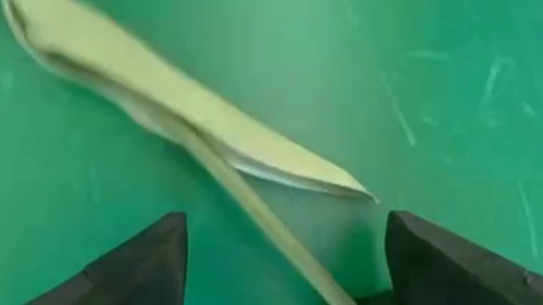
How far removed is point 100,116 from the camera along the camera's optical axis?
0.108 metres

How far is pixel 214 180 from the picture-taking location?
109mm

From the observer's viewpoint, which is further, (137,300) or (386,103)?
(386,103)

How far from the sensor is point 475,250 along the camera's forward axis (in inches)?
3.28

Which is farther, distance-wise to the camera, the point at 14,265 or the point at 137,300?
the point at 14,265

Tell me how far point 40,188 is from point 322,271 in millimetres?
68

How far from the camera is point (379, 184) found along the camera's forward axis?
0.389 feet

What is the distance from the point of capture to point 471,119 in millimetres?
126

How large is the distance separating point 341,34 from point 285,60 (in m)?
0.017

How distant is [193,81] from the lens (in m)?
0.105

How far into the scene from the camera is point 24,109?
0.105 m

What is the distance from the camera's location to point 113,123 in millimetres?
108

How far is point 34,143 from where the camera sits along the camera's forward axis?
4.11 inches

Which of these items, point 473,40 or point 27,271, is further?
point 473,40

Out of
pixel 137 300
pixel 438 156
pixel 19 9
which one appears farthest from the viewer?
pixel 438 156

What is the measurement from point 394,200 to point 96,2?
91mm

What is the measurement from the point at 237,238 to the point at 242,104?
0.109 ft

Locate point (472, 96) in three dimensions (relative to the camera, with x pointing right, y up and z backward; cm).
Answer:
(5.3, 1.5, -12.7)

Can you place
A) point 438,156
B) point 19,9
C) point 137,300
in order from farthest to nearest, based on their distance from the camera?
point 438,156
point 19,9
point 137,300

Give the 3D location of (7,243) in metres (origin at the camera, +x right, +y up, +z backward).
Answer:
(-0.061, -0.021, -0.101)

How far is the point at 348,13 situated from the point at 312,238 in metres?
0.061

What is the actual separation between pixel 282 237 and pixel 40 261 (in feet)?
0.184

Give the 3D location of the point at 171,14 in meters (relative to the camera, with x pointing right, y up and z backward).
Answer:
(-0.026, 0.035, -0.117)
